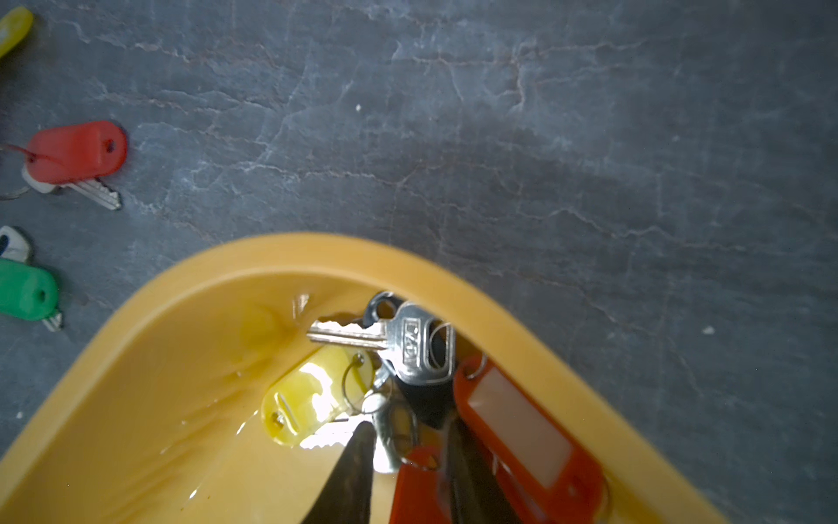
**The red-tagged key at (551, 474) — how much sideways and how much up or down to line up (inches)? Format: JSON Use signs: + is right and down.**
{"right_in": 1.6, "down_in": 0.1}

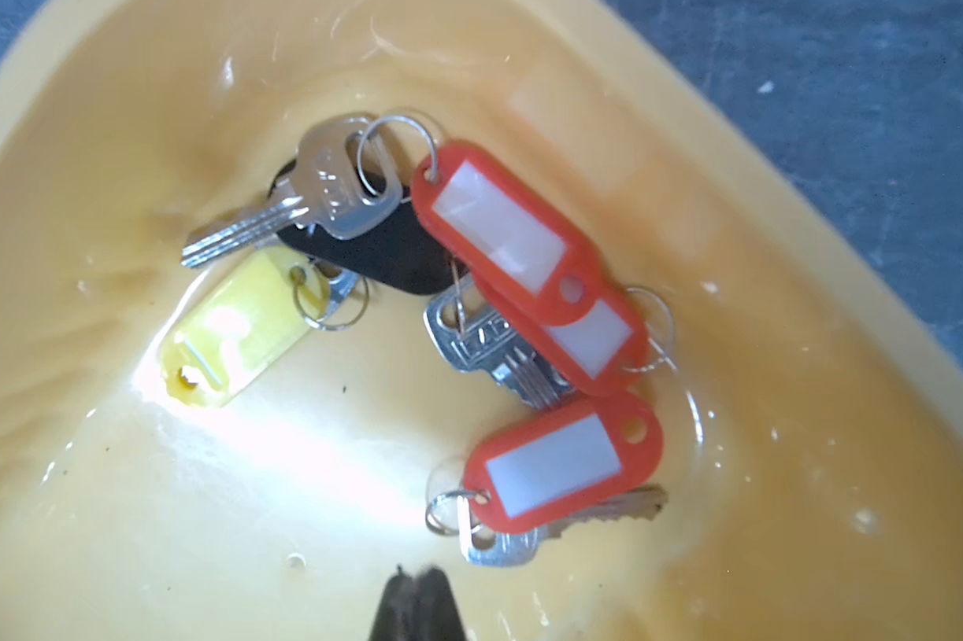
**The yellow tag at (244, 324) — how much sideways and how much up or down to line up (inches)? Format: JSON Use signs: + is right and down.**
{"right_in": -1.7, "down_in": -0.8}

